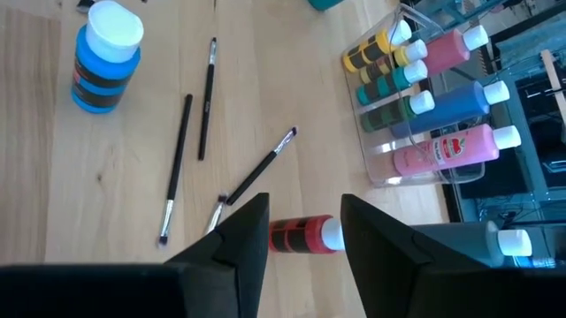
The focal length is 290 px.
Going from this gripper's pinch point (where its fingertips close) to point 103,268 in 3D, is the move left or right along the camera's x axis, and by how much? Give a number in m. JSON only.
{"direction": "left", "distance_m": 0.033}

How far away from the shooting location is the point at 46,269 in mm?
35

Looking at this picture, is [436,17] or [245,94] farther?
[436,17]

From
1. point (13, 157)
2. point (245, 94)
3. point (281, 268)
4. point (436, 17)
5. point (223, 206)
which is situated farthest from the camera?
point (436, 17)

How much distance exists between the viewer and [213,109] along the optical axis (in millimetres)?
296

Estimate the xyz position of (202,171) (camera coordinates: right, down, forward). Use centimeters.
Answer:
(-7.5, 1.4, 27.3)

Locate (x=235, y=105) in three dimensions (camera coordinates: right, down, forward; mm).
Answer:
(-50, -56, 314)

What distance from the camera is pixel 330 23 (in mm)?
467

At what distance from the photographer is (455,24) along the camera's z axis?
10.949 ft

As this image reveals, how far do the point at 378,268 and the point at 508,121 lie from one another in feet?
11.031

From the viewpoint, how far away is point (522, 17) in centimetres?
309.7

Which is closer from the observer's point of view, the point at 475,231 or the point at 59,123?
the point at 59,123

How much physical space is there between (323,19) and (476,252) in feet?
1.262

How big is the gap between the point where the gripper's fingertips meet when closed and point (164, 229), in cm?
17.1

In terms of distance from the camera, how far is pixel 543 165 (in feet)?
8.456

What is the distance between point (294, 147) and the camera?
13.88 inches

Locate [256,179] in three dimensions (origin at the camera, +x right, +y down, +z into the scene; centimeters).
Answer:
(-2.7, 2.4, 30.9)

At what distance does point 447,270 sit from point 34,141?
25.5 cm

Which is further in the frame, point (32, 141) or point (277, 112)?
point (277, 112)

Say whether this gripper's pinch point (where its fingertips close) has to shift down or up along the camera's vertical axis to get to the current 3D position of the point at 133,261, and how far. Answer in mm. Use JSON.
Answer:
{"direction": "down", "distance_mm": 62}

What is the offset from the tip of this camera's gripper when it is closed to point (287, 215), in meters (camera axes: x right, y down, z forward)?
(-0.004, 0.047, 0.213)

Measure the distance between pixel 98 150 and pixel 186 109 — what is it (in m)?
0.082

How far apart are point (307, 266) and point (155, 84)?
246mm

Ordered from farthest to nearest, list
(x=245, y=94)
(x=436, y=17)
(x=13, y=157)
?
(x=436, y=17)
(x=245, y=94)
(x=13, y=157)

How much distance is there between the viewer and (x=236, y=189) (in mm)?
290

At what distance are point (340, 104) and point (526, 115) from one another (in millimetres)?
3174

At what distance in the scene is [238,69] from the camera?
32.8 cm
